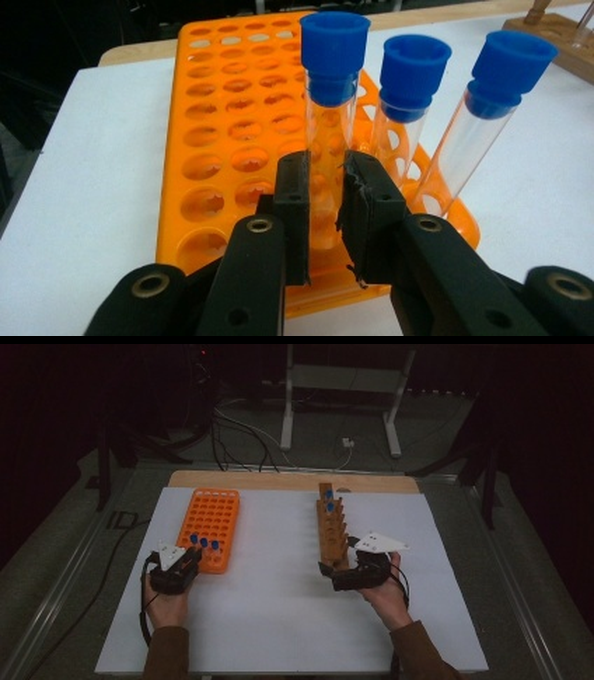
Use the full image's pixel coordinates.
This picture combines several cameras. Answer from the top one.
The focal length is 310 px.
Operator: Could you figure out which of the blue cap @ (x=333, y=52) and the orange rack @ (x=212, y=168) is farther away?
Robot: the orange rack
Operator: How far is the spot at pixel (x=165, y=90) from me, looking through this camera?
Robot: 27.8 centimetres
Operator: Checking: how far is the spot at pixel (x=437, y=187) from my camera right now?
Robot: 11.1 centimetres
Operator: farther from camera: the spot at pixel (x=72, y=134) or the spot at pixel (x=128, y=190)?
Robot: the spot at pixel (x=72, y=134)
Operator: Depth reading at the spot at pixel (x=484, y=180)?
Robot: 19.7 centimetres
Operator: Range to the spot at pixel (x=550, y=184)?
Robot: 19.4 centimetres
Operator: please estimate depth for the spot at pixel (x=549, y=140)
Robot: 22.3 centimetres
Operator: How far is the blue cap @ (x=333, y=52) located from the orange rack @ (x=212, y=168)?
Robot: 10.1 centimetres
